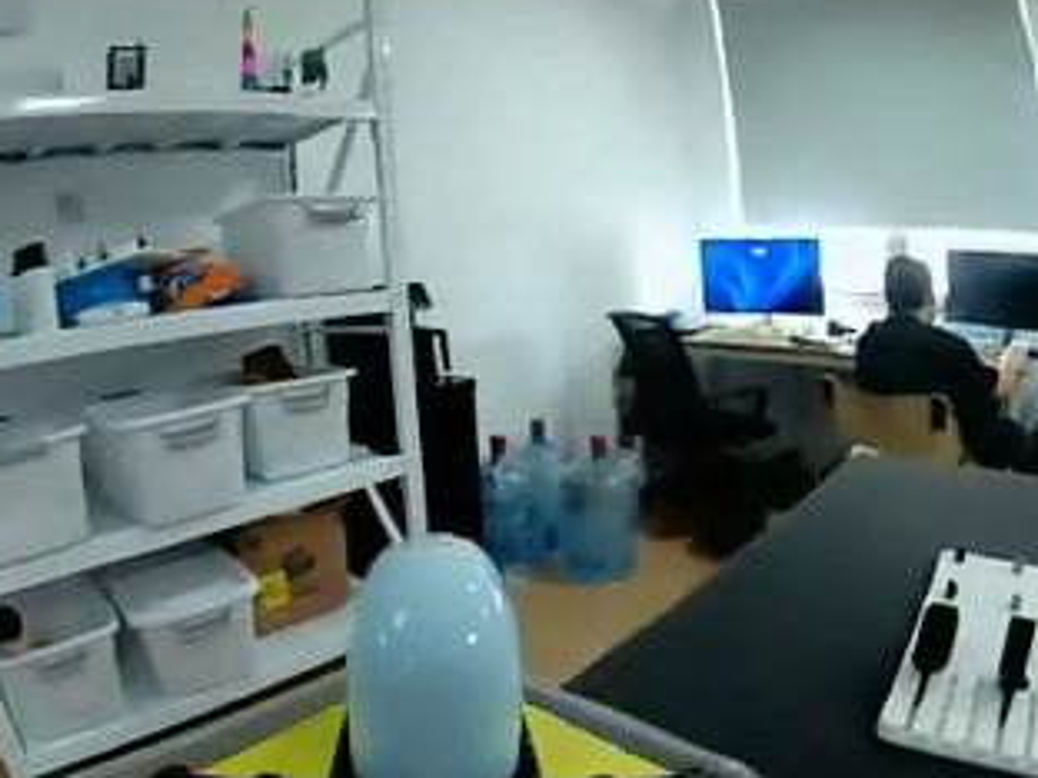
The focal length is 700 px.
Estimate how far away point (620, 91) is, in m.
2.88
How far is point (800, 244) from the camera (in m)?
2.73
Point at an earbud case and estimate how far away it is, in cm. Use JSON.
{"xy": [434, 693], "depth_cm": 8.9}
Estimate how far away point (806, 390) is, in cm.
268.9
